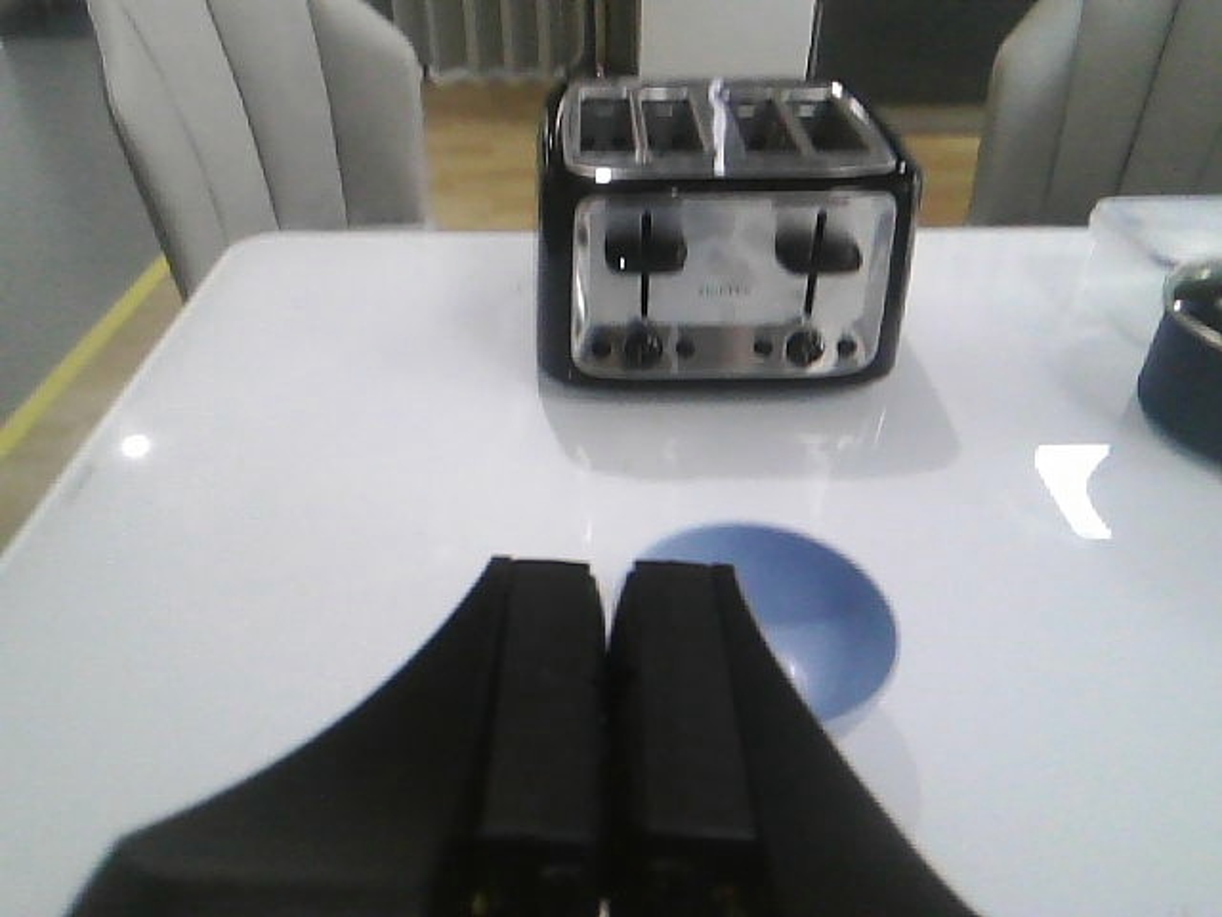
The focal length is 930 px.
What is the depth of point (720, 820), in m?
0.072
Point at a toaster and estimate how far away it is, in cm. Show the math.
Pixel: (728, 220)
Edge pixels: (539, 231), (913, 231)
Size in pixels = 913 − 539 = 374 px
Actual size ≈ 24.9 cm
Distance = focal length × actual size ÷ size in pixels = 930 × 24.9 ÷ 374 = 61.9 cm
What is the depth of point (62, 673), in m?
0.488
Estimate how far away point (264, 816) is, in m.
0.066
